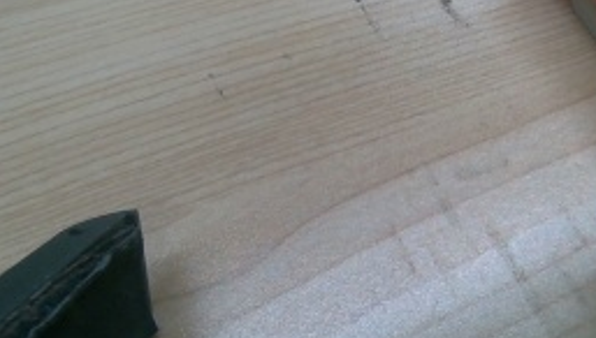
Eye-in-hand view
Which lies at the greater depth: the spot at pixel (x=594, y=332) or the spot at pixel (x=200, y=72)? My answer is the spot at pixel (x=200, y=72).
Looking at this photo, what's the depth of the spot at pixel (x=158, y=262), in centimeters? Looks like 10.4 cm.
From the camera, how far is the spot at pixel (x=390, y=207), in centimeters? Depth: 10.6 cm.
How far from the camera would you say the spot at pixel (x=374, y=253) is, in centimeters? That's 10.1 cm.
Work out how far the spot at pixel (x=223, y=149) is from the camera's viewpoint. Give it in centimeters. Approximately 11.6 cm.
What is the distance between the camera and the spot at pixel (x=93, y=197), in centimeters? Its depth is about 11.3 cm.
